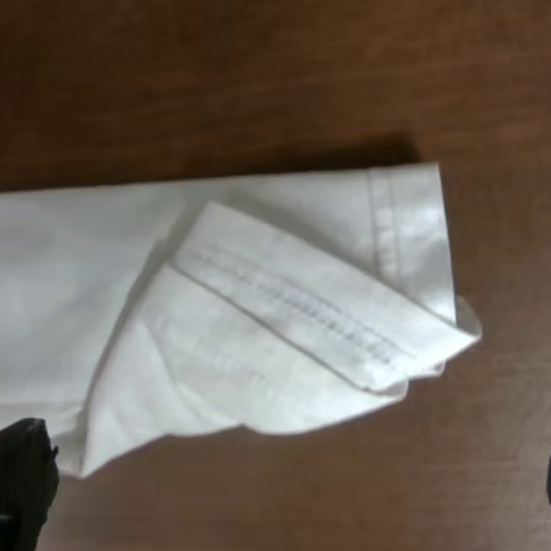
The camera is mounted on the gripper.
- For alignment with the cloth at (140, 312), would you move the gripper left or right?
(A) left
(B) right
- A
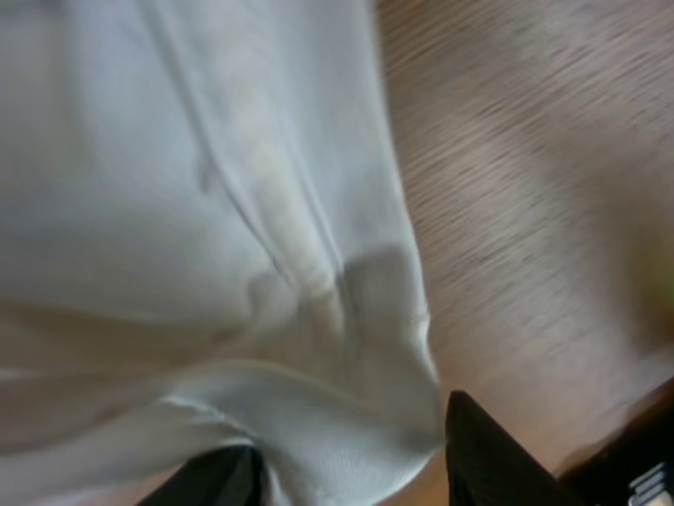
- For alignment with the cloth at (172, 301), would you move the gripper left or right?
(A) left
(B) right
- A
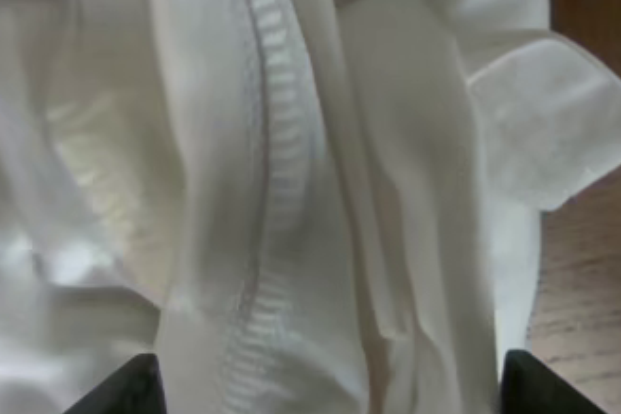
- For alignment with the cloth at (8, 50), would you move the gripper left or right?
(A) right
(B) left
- B
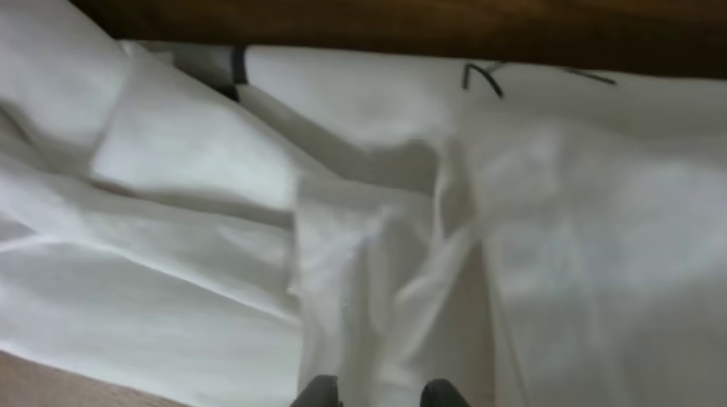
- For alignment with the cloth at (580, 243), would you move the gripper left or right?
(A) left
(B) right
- B
